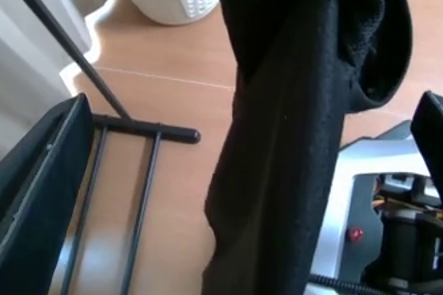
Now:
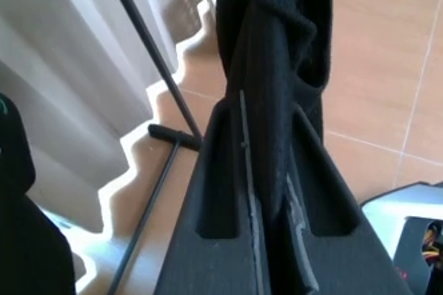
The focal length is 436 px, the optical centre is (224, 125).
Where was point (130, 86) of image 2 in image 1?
[40, 75]
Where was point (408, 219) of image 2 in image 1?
[357, 177]
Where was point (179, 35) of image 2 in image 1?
[86, 7]
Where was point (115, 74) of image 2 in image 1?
[22, 66]
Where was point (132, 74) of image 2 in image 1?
[42, 60]
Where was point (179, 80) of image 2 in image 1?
[94, 59]
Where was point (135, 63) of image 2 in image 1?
[43, 48]
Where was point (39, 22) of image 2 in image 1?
out of view
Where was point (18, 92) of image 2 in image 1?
out of view
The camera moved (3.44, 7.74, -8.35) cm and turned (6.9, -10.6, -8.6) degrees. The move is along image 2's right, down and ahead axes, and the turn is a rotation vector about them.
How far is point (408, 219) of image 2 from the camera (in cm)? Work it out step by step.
Match in image 1: (357, 177)
Lens distortion: small
Without the rotation = (357, 177) rotated by (-6.9, 10.6, 8.6) degrees = (441, 266)
Shift in y = 266 − 219 = 47 px
Pixels from centre = 266 − 125 = 141 px
Depth = (focal length × move down − pixels from centre × move ahead) ÷ shift = (436 × 7.74 − 141 × (-8.35)) ÷ 47 = (3374.64 − (-1177.35)) ÷ 47 = 4551.99 ÷ 47 = 96.9 cm
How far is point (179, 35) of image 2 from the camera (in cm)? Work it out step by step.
Match in image 1: (86, 7)
Lens distortion: small
Without the rotation = (86, 7) rotated by (-6.9, 10.6, 8.6) degrees = (187, 53)
Shift in y = 53 − 35 = 18 px
Pixels from centre = 53 − 125 = -72 px
Depth = (focal length × move down − pixels from centre × move ahead) ÷ shift = (436 × 7.74 − (-72) × (-8.35)) ÷ 18 = (3374.64 − 601.2) ÷ 18 = 2773.44 ÷ 18 = 154.1 cm
